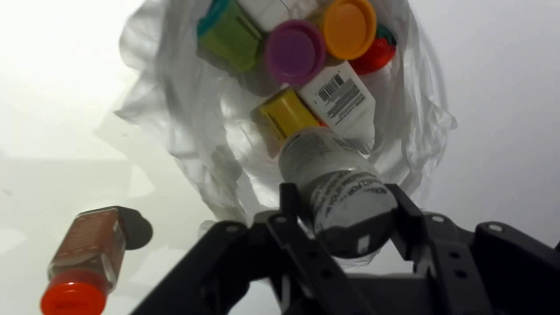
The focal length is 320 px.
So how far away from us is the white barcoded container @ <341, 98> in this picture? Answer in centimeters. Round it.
Maybe 31 cm.
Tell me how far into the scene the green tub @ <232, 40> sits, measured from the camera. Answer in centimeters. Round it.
That's 26 cm.
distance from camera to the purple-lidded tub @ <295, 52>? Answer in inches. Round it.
I'd estimate 11 in.
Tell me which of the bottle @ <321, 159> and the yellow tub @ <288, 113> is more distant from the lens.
It's the yellow tub.
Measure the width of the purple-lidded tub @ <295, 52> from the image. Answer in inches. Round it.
Close to 2 in.
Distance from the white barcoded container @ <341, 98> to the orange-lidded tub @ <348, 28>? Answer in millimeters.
roughly 67 mm
